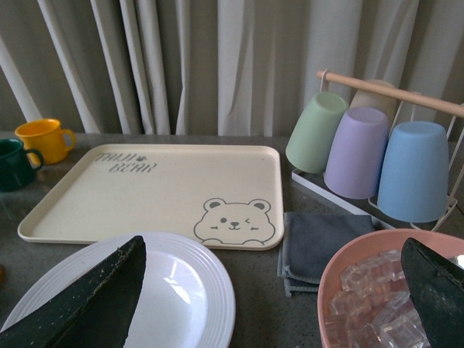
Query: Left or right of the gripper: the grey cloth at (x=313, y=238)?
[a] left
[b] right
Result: [b]
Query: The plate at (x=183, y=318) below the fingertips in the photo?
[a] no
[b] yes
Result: [b]
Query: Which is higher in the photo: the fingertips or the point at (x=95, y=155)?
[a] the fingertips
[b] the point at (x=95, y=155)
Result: [b]
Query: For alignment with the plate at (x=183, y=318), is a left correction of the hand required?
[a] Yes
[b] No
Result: [a]
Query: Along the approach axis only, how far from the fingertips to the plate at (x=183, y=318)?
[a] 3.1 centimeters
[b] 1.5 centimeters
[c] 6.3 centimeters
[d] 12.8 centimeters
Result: [d]
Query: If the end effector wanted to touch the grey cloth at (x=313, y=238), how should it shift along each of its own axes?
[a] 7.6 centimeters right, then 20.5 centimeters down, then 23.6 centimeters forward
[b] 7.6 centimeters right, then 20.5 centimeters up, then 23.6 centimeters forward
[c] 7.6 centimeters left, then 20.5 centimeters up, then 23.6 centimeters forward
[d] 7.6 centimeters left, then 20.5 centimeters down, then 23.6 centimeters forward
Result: [a]
